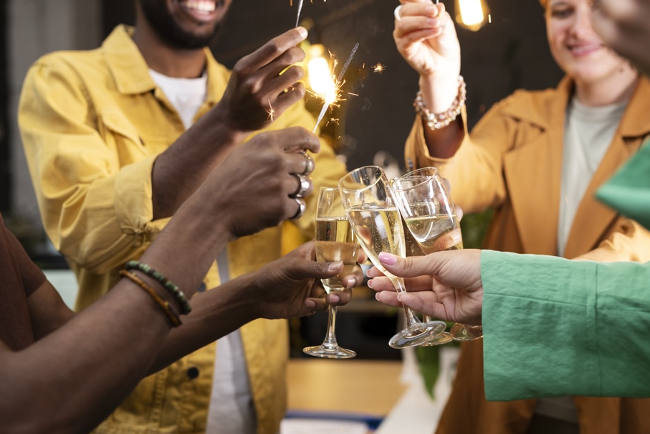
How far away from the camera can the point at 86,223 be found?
1.44m

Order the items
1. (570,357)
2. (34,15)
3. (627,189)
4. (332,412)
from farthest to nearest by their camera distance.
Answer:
(34,15) > (332,412) > (570,357) > (627,189)

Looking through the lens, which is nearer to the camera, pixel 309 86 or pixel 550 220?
pixel 309 86

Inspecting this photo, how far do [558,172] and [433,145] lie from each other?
32 centimetres

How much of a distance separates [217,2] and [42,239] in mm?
3129

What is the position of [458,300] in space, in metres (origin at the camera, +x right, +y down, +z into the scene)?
(0.21, 0.13, 1.15)

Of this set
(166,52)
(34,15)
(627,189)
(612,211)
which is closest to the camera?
(627,189)

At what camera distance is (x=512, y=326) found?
1.06 m

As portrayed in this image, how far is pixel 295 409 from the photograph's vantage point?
275 centimetres

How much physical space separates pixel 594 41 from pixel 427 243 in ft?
1.85

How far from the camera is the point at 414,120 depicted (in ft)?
4.24

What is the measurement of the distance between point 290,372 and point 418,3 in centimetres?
246

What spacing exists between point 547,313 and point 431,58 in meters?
0.46

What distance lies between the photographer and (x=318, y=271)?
45.8 inches

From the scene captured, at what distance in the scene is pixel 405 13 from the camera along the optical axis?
1.15 metres

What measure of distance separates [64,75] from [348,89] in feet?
2.53

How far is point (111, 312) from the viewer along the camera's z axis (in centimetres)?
83

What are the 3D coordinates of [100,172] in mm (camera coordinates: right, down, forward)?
(-474, -94, 1499)

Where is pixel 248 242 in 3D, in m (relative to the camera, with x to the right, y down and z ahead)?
(-0.17, 0.06, 1.61)

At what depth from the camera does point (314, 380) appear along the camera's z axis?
10.5ft

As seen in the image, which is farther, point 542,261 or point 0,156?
point 0,156

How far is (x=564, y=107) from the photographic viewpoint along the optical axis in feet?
4.97

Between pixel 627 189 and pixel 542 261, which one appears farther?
pixel 542 261
